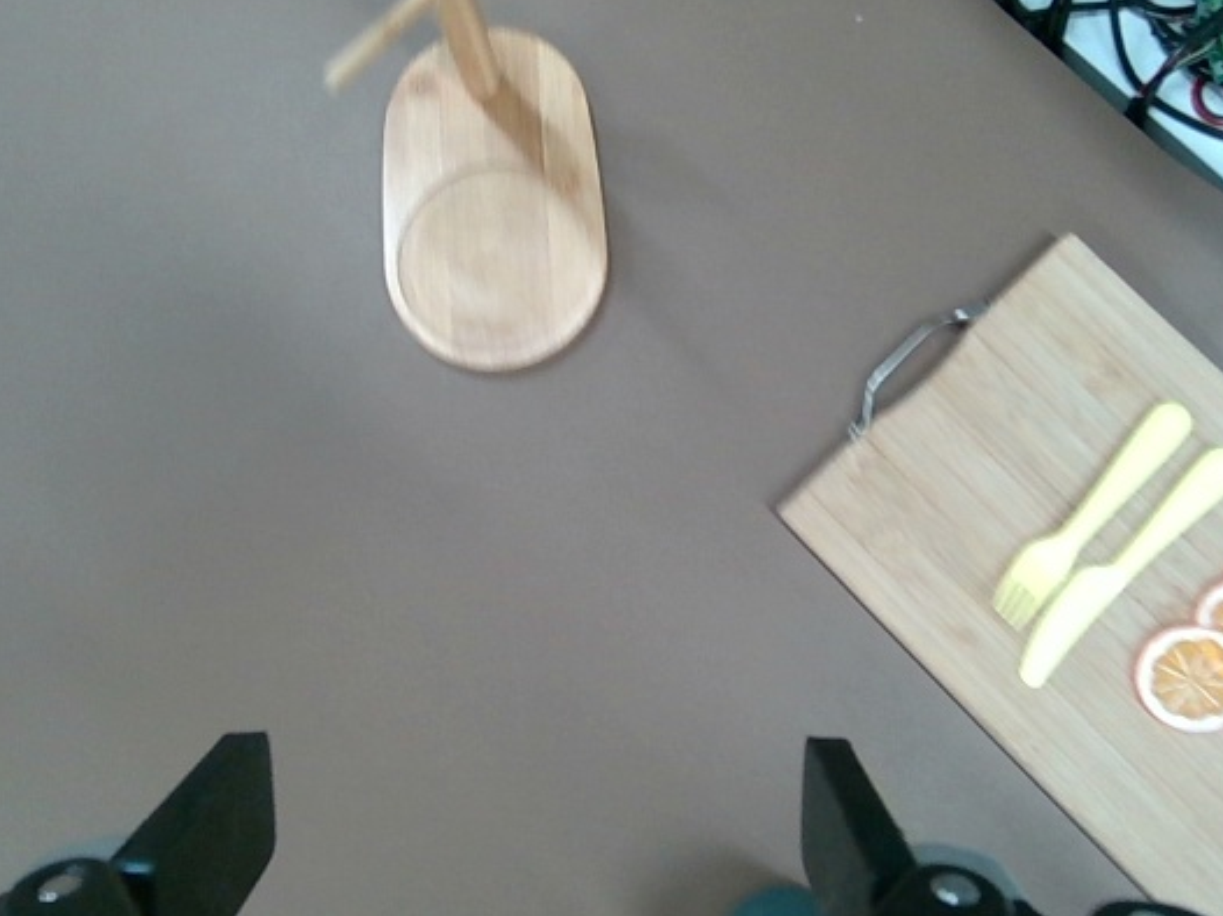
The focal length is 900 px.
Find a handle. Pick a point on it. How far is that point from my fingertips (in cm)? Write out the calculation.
Where the fingertips would meet: pixel (536, 788), depth ~ 16.4 cm
Handle: pixel (1161, 431), depth ~ 50.3 cm
Forward = object depth - fingertip depth = 50.3 - 16.4 = 33.9 cm
Right of the fingertips ~ 33.0 cm
Down from the fingertips ~ -7.1 cm
Straight-line distance = sqrt(forward**2 + right**2 + down**2) = sqrt(33.9**2 + 33.0**2 + (-7.1)**2) = 47.8 cm
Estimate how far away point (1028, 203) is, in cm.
54.5
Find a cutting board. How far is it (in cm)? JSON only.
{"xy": [919, 512], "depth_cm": 51.3}
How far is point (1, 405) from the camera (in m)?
0.569
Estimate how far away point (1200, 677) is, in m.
0.487
